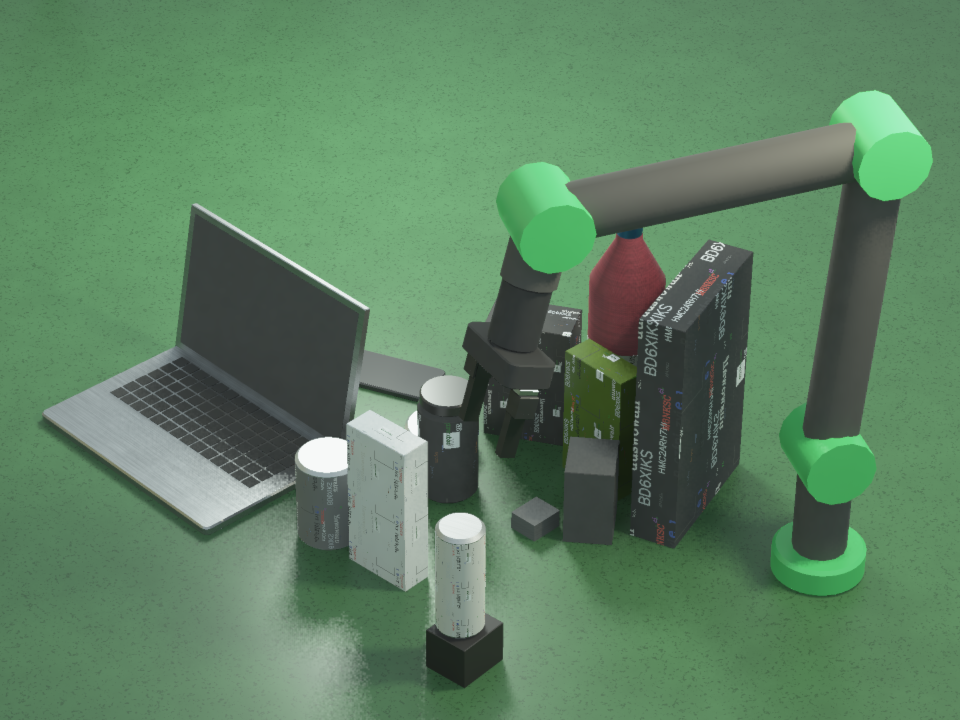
Prompt: Let me know the depth of the box at (465, 652). In feet, please. Answer in JSON.
Response: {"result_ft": 10.5}

Prompt: what is distance between the jar at (448, 440) and the point at (852, 179)
In feet, please. Answer in JSON.
Response: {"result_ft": 2.0}

Prompt: which is deeper the point at (324, 67) or the point at (852, 179)
Answer in JSON.
Response: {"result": "point at (324, 67)"}

Prompt: From the camera, how far is the point at (365, 32)? In feet, please. Answer in JSON.
Response: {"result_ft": 14.6}

Prompt: Find the depth of the jar at (448, 440). In feet, please. Answer in JSON.
Response: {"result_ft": 11.3}

Prompt: Is the point at (837, 114) nearer the camera than the point at (100, 425) is? Answer in JSON.
Response: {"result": true}

